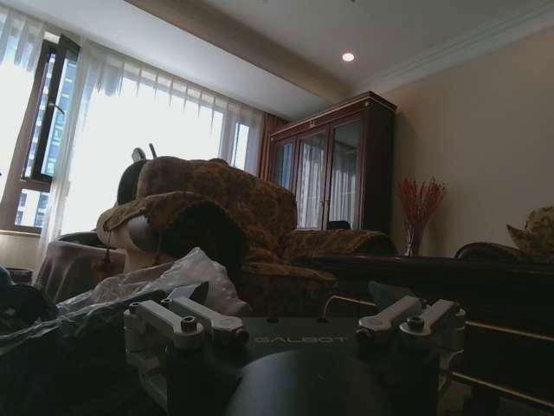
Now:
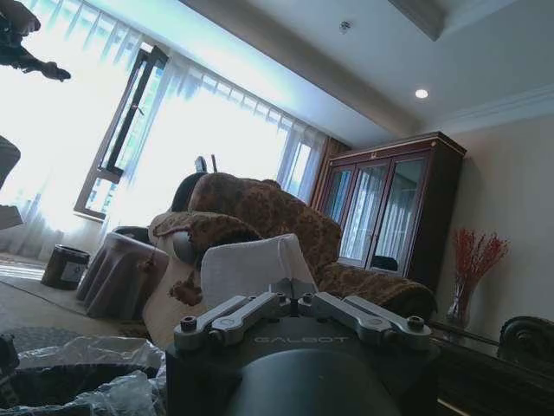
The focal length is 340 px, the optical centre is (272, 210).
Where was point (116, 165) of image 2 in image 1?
[42, 171]
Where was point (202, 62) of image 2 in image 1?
[121, 49]
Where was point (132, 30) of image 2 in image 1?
[31, 19]
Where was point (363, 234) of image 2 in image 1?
[314, 201]
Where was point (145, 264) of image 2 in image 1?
[101, 263]
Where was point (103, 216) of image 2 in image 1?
[38, 230]
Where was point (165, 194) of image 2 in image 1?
[105, 195]
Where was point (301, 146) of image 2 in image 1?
[239, 125]
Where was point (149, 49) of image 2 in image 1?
[55, 40]
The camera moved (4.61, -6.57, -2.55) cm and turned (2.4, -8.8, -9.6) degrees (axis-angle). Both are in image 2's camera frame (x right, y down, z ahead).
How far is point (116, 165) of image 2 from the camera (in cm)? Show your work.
Same point in image 1: (42, 171)
Lens distortion: small
Without the rotation = (42, 171) rotated by (-2.4, 8.8, 9.6) degrees = (120, 158)
Disparity in y = 158 − 165 = -7 px, too small to triangulate
Depth by eye ≈ 326.3 cm
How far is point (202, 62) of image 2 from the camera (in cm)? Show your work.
Same point in image 1: (121, 49)
Lens distortion: small
Without the rotation = (121, 49) rotated by (-2.4, 8.8, 9.6) degrees = (207, 56)
Disparity in y = 56 − 62 = -6 px, too small to triangulate
Depth by eye ≈ 345.9 cm
